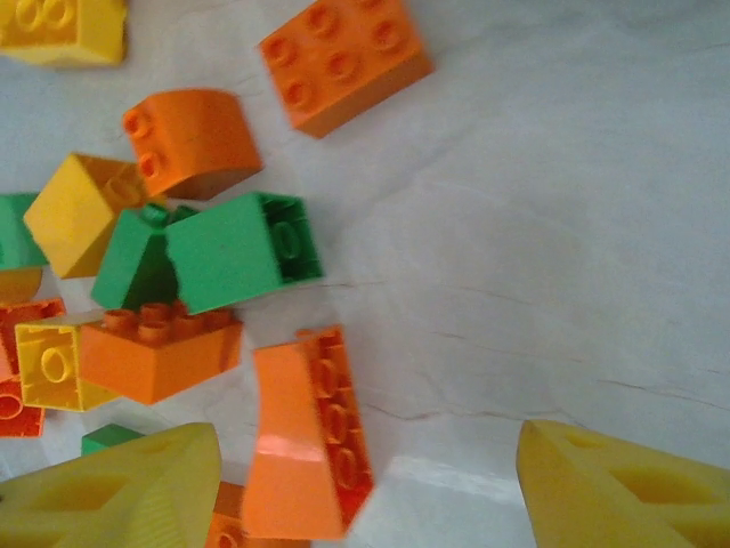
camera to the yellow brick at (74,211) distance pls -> roughly 6.5 inches
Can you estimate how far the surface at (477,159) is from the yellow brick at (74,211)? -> roughly 5.8 inches
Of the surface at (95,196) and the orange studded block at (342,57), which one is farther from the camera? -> the surface at (95,196)
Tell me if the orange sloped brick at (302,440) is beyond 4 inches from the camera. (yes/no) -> yes
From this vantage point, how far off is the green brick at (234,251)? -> roughly 5.6 inches
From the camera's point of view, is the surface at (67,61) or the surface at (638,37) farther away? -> the surface at (67,61)
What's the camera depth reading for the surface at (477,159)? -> roughly 5.7 inches
